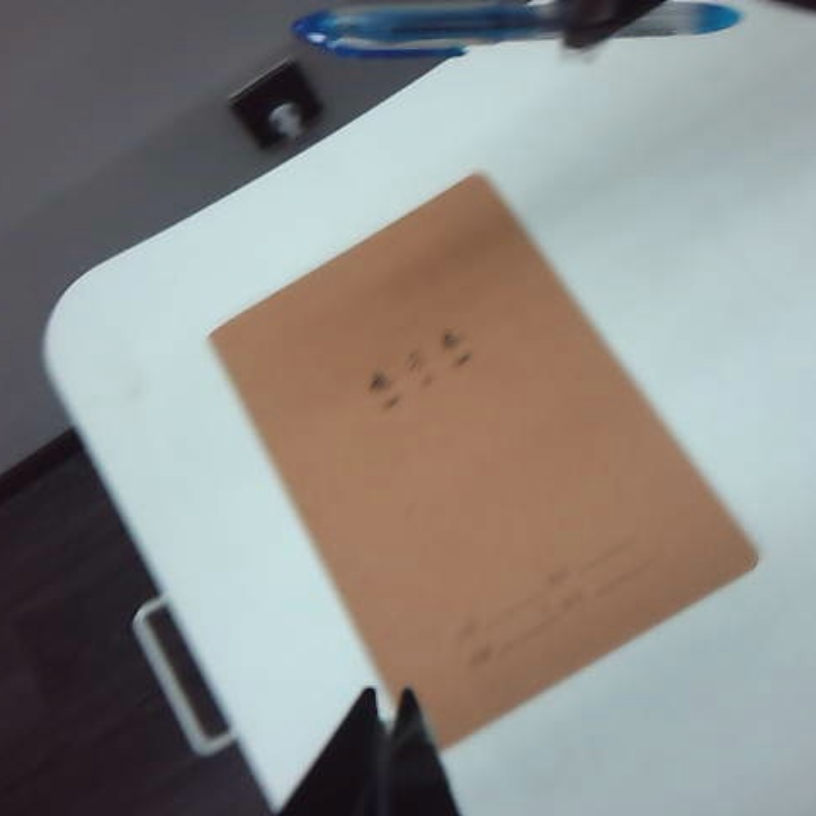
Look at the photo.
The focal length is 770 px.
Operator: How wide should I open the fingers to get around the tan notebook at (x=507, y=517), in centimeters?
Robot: About 17.5 cm.
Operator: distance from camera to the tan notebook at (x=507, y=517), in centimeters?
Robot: 37.1 cm.
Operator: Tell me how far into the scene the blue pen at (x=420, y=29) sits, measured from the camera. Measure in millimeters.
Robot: Maybe 218 mm.
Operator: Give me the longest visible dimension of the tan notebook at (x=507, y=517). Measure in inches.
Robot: Roughly 9.8 in at its longest.
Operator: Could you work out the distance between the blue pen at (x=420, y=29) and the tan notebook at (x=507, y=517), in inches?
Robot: Approximately 8.8 in.
